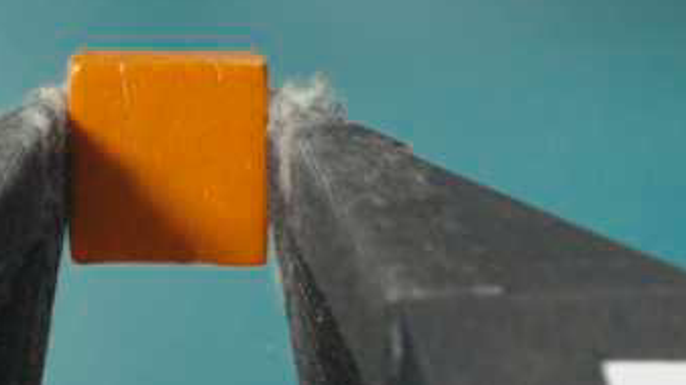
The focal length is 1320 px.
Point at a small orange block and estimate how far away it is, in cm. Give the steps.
Location: (169, 125)
Edges: (166, 260), (169, 53)
Span in pixels = √((169 − 166)² + (260 − 53)²) = 207 px
True span ≈ 2.5 cm
Distance from the camera = focal length × true span / span in pixels = 1320 × 2.5 / 207 = 15.9 cm
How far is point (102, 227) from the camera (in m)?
0.16
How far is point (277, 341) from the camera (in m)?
0.33
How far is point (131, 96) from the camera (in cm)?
15.8
